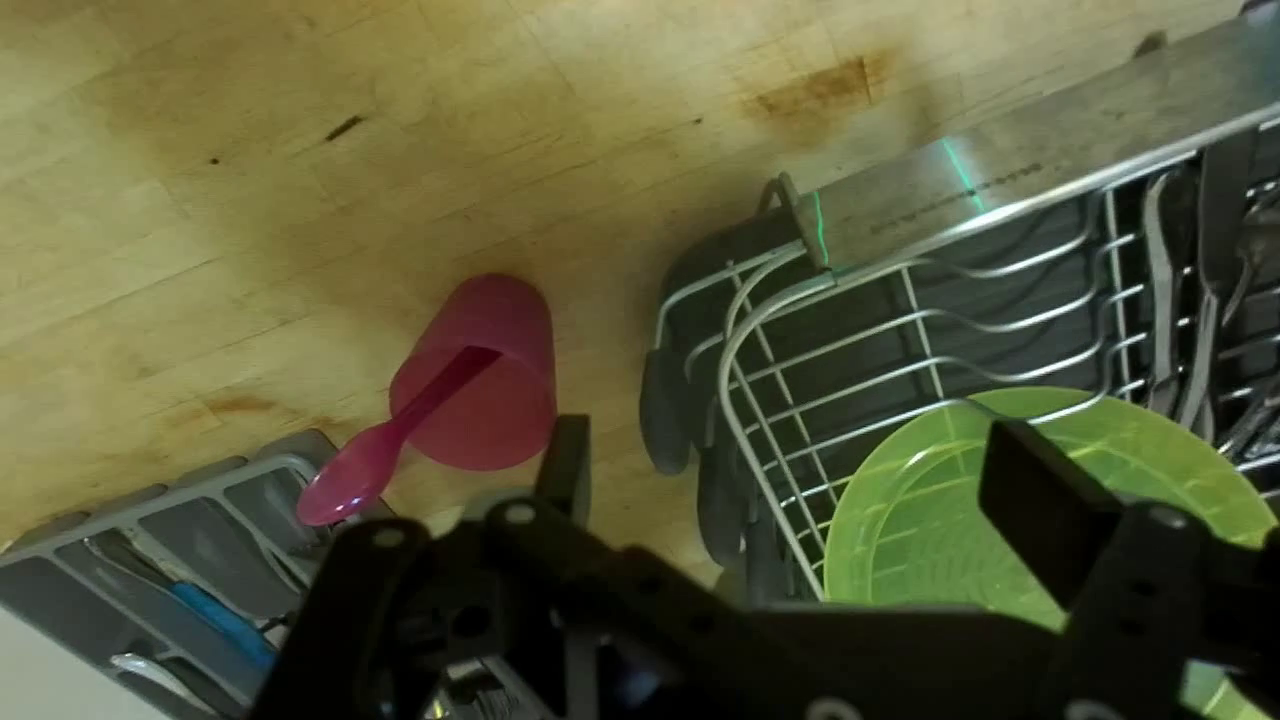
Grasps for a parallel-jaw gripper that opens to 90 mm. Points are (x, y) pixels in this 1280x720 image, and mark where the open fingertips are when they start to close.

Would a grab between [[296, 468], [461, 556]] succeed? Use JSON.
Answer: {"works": false, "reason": "slips"}

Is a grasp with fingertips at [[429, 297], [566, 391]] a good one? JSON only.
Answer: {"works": true}

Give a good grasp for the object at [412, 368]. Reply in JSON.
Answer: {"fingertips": [[396, 324], [545, 421]]}

